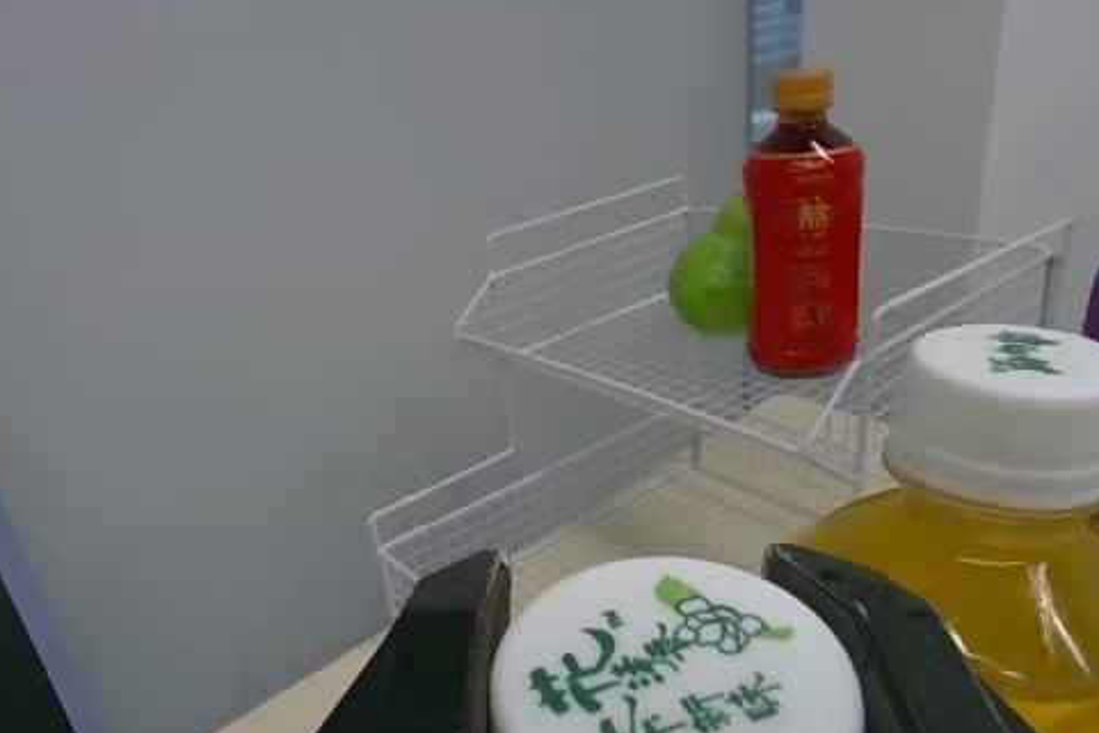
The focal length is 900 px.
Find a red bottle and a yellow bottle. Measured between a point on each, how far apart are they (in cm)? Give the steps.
Red bottle: pixel (807, 229), depth ≈ 37.6 cm
Yellow bottle: pixel (1015, 626), depth ≈ 11.0 cm
Difference across the image ≈ 13.5 cm
Depth difference = 37.6 − 11.0 = 26.6 cm
Total distance = √(difference across the image² + depth difference²) = √(13.5² + 26.6²) = 29.8 cm
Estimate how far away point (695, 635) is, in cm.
7.8
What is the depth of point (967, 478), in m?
0.109
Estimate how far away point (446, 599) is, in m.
0.084
